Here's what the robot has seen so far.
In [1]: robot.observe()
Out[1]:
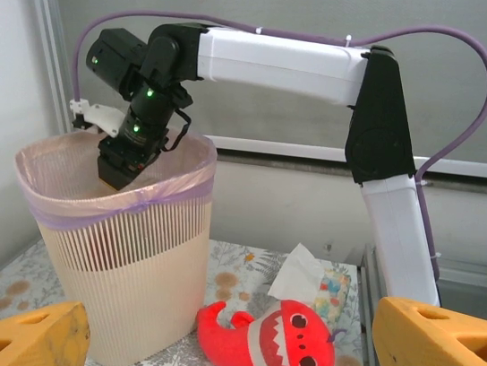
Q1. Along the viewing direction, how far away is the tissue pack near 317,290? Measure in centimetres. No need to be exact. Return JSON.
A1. {"estimate_cm": 60}

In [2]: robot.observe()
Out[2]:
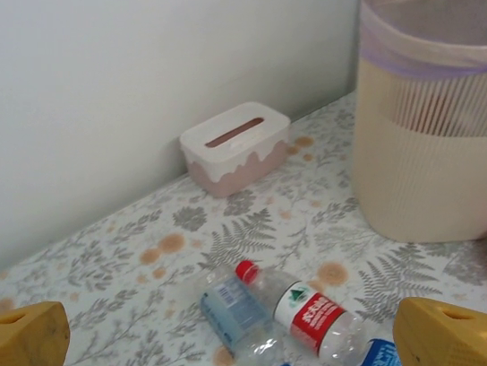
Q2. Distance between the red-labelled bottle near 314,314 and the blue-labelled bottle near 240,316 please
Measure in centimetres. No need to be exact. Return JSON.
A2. {"estimate_cm": 8}

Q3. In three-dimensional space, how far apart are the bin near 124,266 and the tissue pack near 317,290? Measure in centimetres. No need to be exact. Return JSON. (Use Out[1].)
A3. {"estimate_cm": 33}

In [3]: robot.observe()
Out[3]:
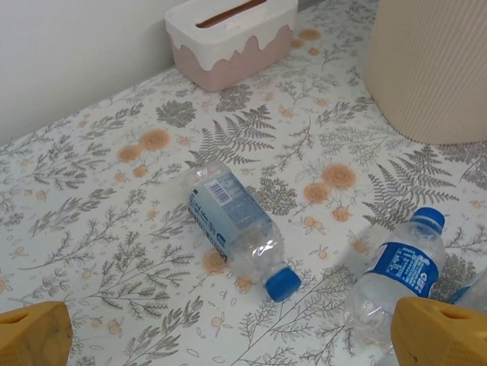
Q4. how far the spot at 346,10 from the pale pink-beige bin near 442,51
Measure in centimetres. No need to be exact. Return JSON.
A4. {"estimate_cm": 39}

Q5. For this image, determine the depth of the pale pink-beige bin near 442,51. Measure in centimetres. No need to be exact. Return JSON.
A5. {"estimate_cm": 38}

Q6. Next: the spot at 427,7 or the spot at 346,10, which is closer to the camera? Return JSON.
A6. {"estimate": "spot at 427,7"}

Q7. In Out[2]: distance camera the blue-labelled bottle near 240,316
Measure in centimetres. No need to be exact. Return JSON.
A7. {"estimate_cm": 41}

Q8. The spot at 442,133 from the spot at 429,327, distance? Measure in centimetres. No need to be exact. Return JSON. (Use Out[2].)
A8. {"estimate_cm": 38}

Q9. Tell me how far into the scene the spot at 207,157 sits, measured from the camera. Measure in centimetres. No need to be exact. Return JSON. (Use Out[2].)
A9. {"estimate_cm": 59}

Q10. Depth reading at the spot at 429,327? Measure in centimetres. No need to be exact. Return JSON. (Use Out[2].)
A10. {"estimate_cm": 8}

